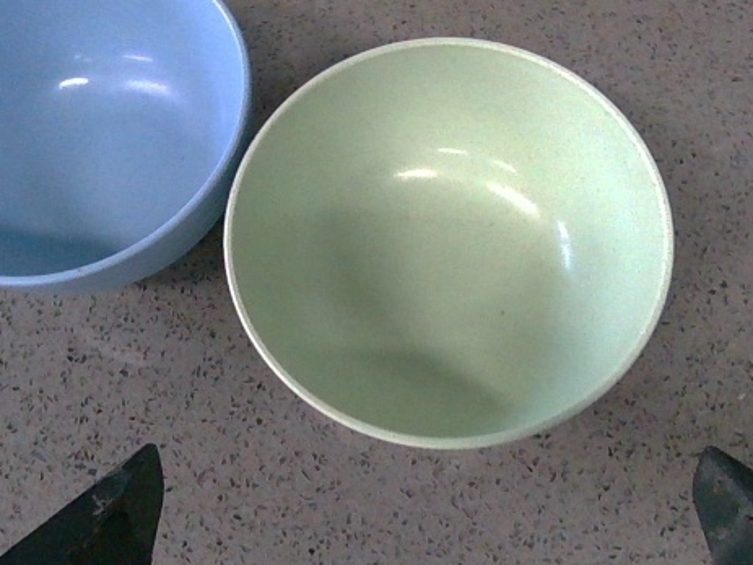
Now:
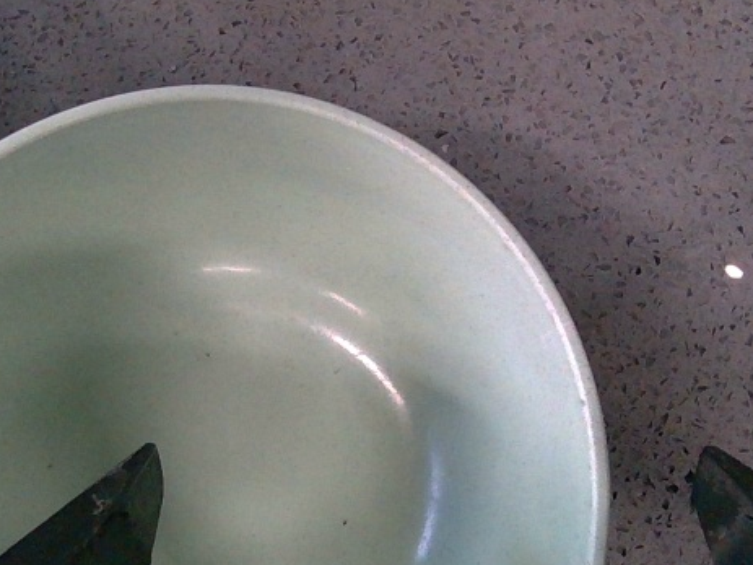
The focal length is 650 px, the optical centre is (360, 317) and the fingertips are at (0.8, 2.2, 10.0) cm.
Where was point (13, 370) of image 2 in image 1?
[306, 218]
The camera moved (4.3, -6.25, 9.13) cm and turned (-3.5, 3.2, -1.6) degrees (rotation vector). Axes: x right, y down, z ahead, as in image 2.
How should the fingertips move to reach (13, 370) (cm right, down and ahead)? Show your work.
Same point in image 1: (306, 218)
Lens distortion: small
Corrected for the turn = (306, 218) rotated by (3.5, -3.2, 1.6) degrees = (272, 174)
Disparity in x = 272 - 13 = 259 px
Pixels from centre = 272 - 360 = -88 px
Depth = (focal length * move right - pixels from centre * move ahead) / disparity = (650 * 4.3 - (-88) * 9.13) / 259 = (2795 - (-803.44)) / 259 = 3598.44 / 259 = 13.9 cm
Right of the camera = (x - centre x) * depth / focal length = (13 - 360) * 13.9 / 650 = -7.4 cm
Down from the camera = (y - centre y) * depth / focal length = (370 - 317) * 13.9 / 650 = 1.1 cm
Offset = (right, down, depth) - fingertips = (-7.4, 1.1, 13.9) - (0.8, 2.2, 10.0) = (-8.2, -1.1, 3.9) cm
Would closing now pinch that exact spot? no
